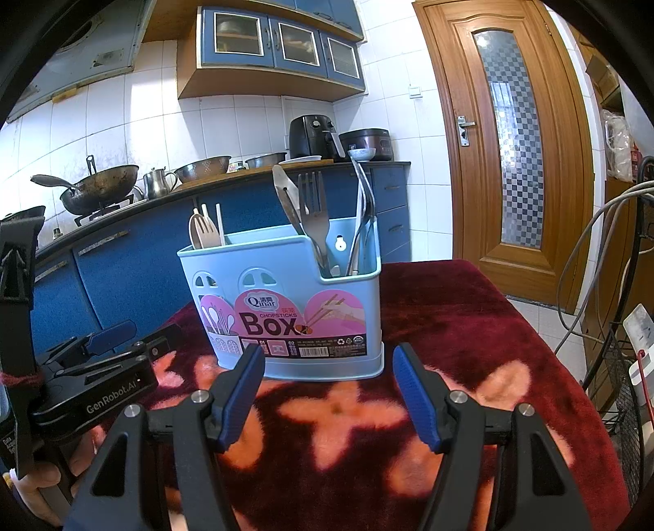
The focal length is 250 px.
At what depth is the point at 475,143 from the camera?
1.038 meters

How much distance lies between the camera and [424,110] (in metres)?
1.144

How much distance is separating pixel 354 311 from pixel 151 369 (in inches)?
6.09

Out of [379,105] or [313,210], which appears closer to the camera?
[313,210]

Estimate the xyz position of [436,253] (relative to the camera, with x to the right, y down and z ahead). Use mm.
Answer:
(701, -193, 1512)

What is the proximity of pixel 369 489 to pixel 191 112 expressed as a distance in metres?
1.424

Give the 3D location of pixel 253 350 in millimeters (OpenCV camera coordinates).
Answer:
(-34, 30, 107)

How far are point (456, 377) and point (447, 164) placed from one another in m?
1.405

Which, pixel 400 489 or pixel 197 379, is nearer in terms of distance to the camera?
pixel 400 489

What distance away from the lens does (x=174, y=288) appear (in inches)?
23.94

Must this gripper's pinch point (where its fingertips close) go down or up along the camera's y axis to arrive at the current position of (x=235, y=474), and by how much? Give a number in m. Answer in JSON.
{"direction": "down", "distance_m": 0.102}

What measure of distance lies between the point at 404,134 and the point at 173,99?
1.328m

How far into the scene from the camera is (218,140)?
40.93 inches

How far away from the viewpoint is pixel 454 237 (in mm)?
1367

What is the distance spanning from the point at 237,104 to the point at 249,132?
19.0 cm

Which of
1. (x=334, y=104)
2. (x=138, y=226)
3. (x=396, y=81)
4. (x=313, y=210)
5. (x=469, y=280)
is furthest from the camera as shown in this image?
(x=334, y=104)

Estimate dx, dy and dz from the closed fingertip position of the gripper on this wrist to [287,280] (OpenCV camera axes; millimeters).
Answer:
(-33, -39, 68)

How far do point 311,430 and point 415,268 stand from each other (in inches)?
14.34

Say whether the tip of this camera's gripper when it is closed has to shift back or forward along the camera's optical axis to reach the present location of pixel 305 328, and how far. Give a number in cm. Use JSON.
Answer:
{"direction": "forward", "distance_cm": 8.4}

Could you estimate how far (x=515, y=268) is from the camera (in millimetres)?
1148

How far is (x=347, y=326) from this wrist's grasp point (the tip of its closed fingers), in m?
0.082

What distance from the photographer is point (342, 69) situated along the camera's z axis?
3.623ft

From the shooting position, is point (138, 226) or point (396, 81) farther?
point (396, 81)

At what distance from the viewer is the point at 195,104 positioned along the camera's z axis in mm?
881

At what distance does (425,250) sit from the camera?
155.1 cm

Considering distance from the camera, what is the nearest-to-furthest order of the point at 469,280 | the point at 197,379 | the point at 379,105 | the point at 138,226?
1. the point at 197,379
2. the point at 469,280
3. the point at 138,226
4. the point at 379,105

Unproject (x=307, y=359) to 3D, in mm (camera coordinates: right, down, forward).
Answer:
(-19, 71, 228)
